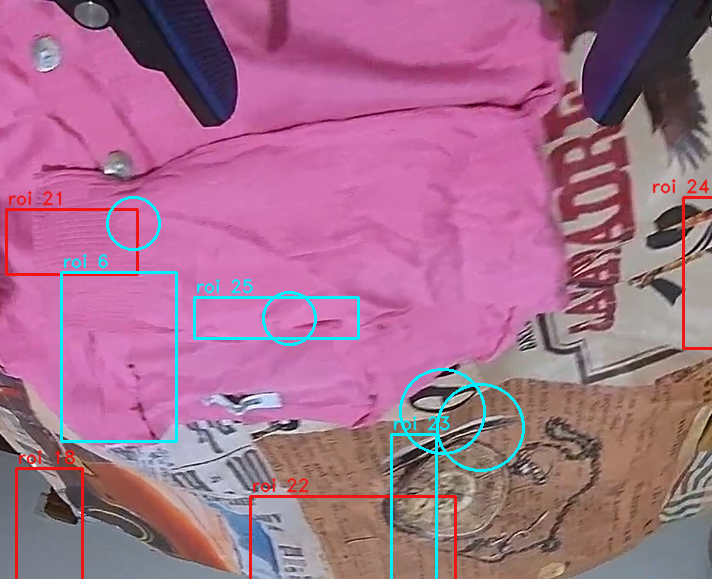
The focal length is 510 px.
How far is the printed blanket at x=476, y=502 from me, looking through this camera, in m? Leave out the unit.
0.480
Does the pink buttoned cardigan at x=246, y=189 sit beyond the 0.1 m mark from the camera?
yes
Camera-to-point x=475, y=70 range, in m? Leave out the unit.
0.165
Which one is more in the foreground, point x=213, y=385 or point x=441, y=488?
point x=213, y=385
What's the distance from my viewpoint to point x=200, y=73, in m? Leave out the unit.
0.092
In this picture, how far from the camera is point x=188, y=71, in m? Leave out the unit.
0.090
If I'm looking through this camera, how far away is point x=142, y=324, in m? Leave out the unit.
0.242
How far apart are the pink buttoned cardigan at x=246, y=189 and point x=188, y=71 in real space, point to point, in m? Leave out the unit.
0.109
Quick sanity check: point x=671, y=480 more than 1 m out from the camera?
no
